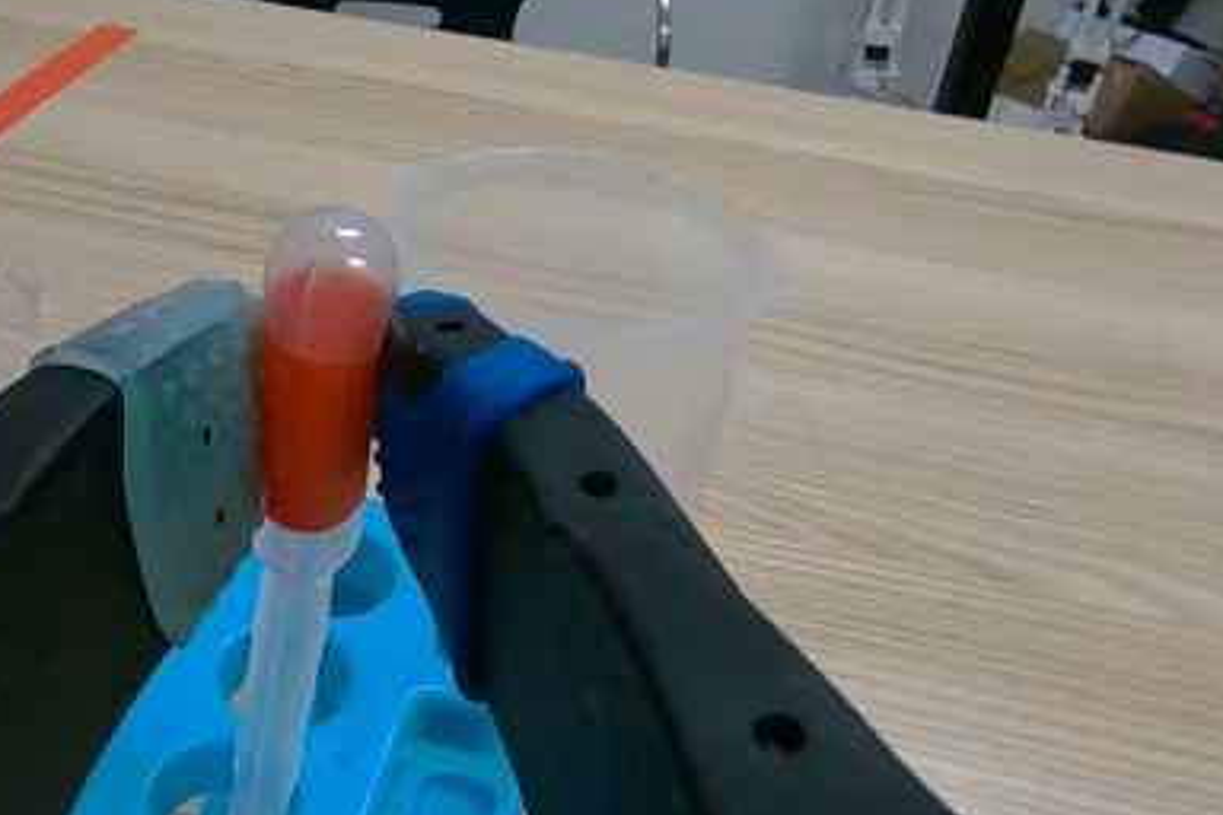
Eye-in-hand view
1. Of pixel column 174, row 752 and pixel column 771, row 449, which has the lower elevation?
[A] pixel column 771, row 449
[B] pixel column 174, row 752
A
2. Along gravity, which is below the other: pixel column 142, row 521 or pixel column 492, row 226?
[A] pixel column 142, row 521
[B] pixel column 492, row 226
B
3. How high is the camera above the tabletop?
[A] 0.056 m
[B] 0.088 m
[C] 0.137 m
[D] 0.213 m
D
